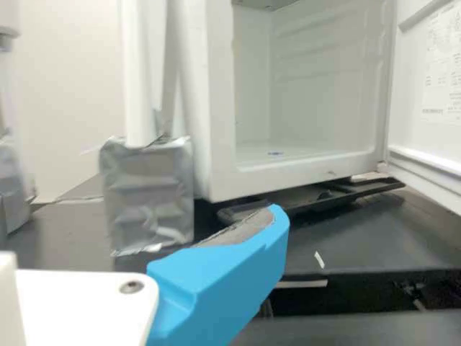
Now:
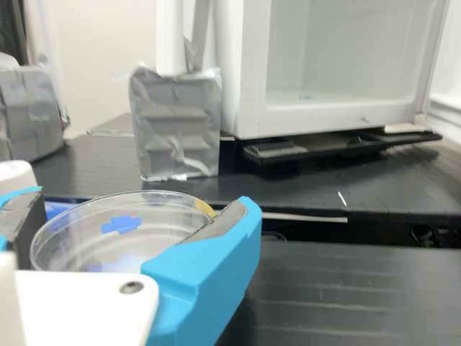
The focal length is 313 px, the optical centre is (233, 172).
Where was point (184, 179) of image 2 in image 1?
[158, 249]
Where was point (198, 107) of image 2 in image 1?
[169, 174]
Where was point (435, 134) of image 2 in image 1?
[398, 181]
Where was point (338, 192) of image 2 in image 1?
[315, 252]
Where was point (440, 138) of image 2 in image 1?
[403, 185]
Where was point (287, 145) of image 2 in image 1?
[261, 204]
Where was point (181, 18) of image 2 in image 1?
[149, 93]
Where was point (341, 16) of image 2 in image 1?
[300, 77]
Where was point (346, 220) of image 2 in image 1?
[325, 283]
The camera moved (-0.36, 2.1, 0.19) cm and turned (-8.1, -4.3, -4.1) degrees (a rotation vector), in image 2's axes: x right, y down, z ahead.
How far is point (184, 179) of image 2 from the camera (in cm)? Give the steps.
Match in image 1: (158, 249)
Lens distortion: small
Corrected for the turn = (158, 249) rotated by (8.1, 4.3, 4.1) degrees = (180, 198)
Parallax in y = 198 - 179 = 19 px
Pixels from centre = 198 - 172 = 26 px
Depth = (focal length * move down - pixels from centre * move ahead) / parallax = (313 * 2.1 - 26 * 0.19) / 19 = (657.3 - 4.94) / 19 = 652.36 / 19 = 34.3 cm
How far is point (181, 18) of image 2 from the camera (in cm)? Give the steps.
Match in image 1: (149, 93)
Lens distortion: small
Corrected for the turn = (149, 93) rotated by (8.1, 4.3, 4.1) degrees = (178, 40)
Parallax in y = 40 - 18 = 22 px
Pixels from centre = 40 - 172 = -132 px
Depth = (focal length * move down - pixels from centre * move ahead) / parallax = (313 * 2.1 - (-132) * 0.19) / 22 = (657.3 - (-25.08)) / 22 = 682.38 / 22 = 31.0 cm
